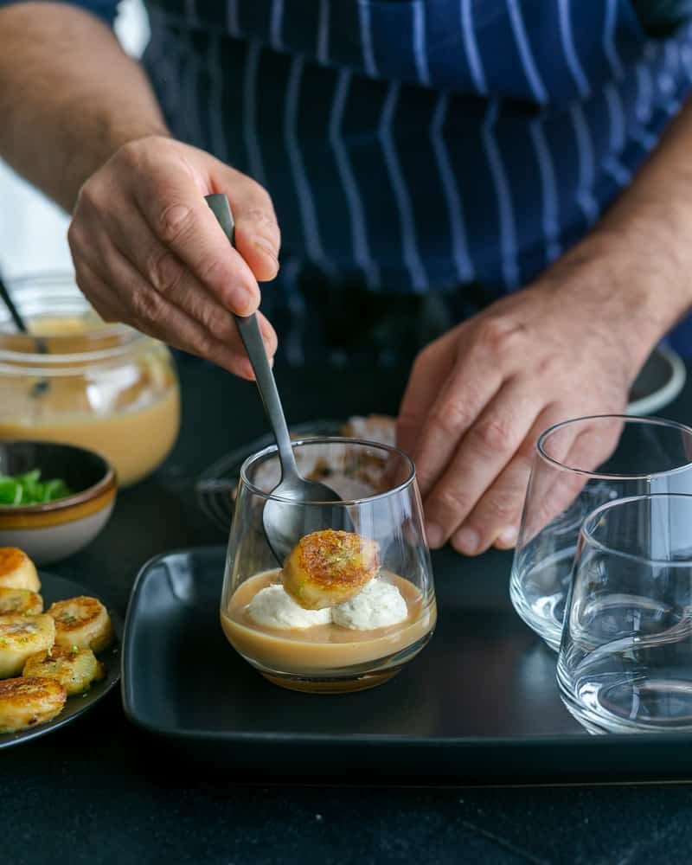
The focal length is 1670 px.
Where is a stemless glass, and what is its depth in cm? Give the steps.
Pixel: (368, 519)
Edge pixels: (314, 690), (350, 439)
Apparent size = √((350 − 314)² + (690 − 439)²) = 254 px
Real size ≈ 9.8 cm
Distance from the camera = focal length × real size / apparent size = 1670 × 9.8 / 254 = 64.4 cm
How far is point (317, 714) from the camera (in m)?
0.642
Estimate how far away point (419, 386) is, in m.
0.789
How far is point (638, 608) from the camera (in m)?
0.608
